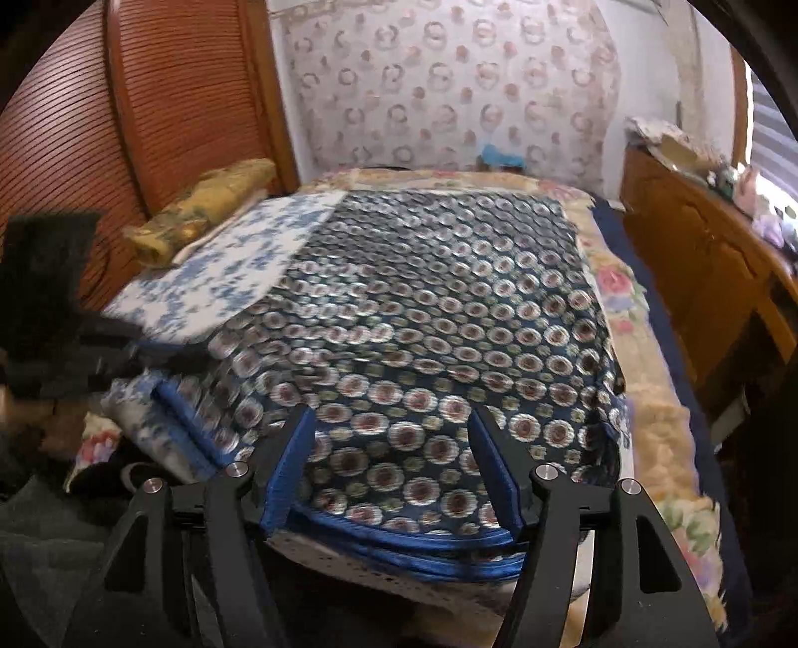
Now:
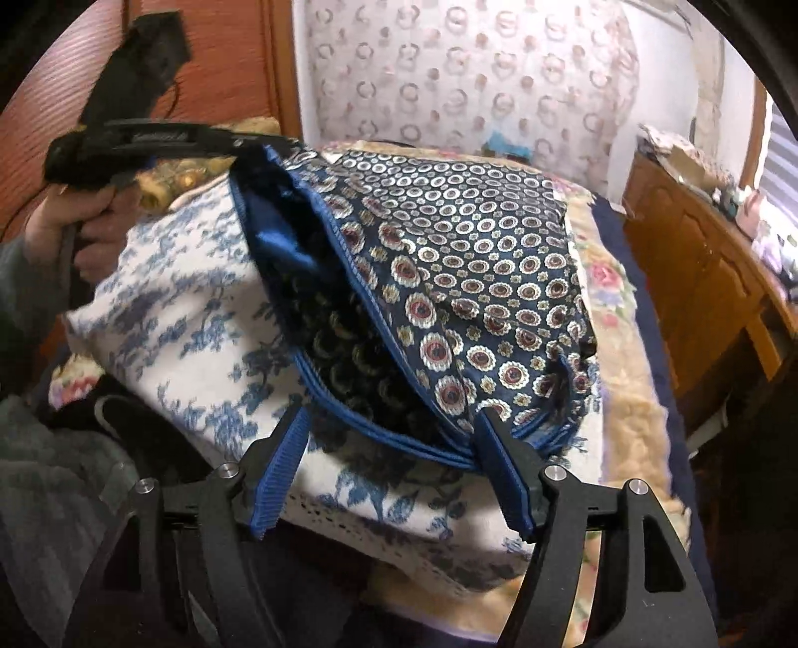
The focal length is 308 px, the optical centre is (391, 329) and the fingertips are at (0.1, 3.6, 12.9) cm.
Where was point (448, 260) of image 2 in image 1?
[471, 308]
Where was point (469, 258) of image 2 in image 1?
[492, 304]
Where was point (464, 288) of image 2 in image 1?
[493, 339]
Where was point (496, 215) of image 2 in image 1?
[513, 253]
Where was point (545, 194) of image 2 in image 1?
[556, 221]
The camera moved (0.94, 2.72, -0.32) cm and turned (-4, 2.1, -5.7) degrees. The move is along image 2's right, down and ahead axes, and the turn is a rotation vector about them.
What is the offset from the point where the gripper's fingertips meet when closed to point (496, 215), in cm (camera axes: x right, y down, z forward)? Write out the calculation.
Same point in image 1: (513, 253)
Lens distortion: too large to triangulate
Depth by eye ≈ 24.3 cm
Right of the camera ≈ 9.1 cm
Down from the camera ≈ -9.9 cm
Offset = (right, down, depth) − fingertips = (9.1, -9.9, 24.3) − (0.1, 3.6, 12.9) = (9.0, -13.5, 11.4) cm
Would the fingertips close on that exact spot? no
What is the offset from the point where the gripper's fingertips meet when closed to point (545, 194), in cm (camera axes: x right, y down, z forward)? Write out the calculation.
Same point in image 1: (556, 221)
Lens distortion: too large to triangulate
Depth by eye ≈ 26.1 cm
Right of the camera ≈ 15.6 cm
Down from the camera ≈ -13.7 cm
Offset = (right, down, depth) − fingertips = (15.6, -13.7, 26.1) − (0.1, 3.6, 12.9) = (15.5, -17.3, 13.2) cm
Would the fingertips close on that exact spot? no
